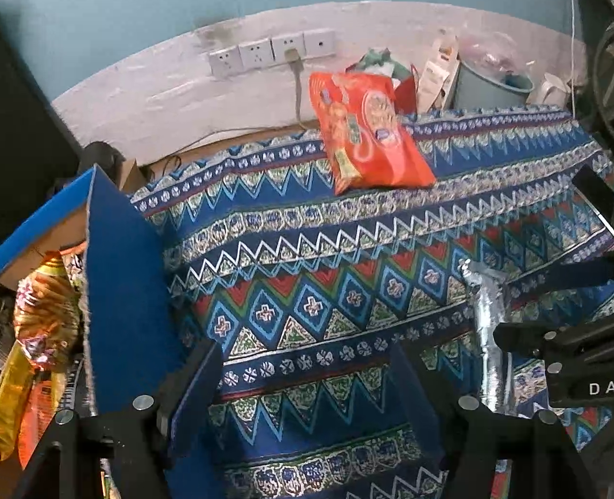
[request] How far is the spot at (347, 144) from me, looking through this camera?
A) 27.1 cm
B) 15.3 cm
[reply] A)
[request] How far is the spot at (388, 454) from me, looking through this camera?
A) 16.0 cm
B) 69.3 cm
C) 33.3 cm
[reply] A)
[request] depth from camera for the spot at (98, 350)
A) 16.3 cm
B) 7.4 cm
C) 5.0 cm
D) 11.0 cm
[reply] D)
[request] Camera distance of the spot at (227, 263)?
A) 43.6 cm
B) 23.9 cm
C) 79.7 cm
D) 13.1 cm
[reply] B)
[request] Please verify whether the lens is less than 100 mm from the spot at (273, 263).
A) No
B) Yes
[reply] A)
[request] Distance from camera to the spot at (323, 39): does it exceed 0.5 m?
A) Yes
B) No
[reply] A)
